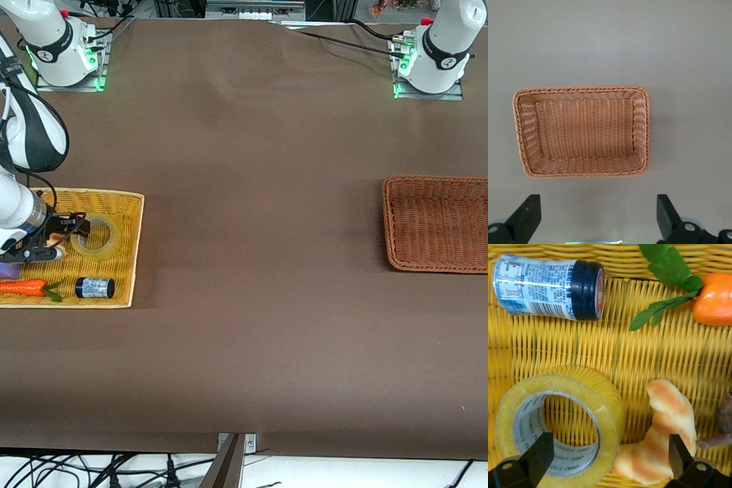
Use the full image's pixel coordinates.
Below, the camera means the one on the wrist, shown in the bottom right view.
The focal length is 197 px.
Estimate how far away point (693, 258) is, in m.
0.155
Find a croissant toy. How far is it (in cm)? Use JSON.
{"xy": [665, 431], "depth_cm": 18.6}
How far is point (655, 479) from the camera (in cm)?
19.1
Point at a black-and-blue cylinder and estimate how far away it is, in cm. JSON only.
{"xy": [548, 288], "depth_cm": 14.9}
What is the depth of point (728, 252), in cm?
14.6
